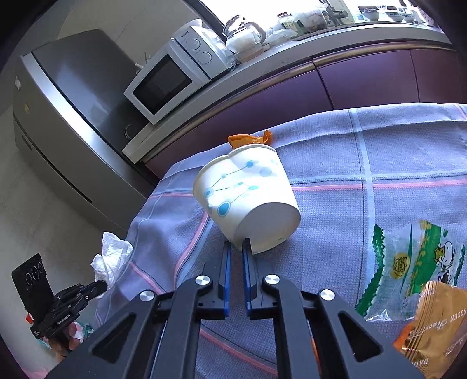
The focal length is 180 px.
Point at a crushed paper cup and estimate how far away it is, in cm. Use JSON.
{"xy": [244, 188], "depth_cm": 11.9}
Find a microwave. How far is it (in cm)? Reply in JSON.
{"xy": [195, 57], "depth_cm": 50.7}
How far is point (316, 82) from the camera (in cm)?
36.1
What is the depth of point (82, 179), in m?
0.699
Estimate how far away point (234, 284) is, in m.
0.139
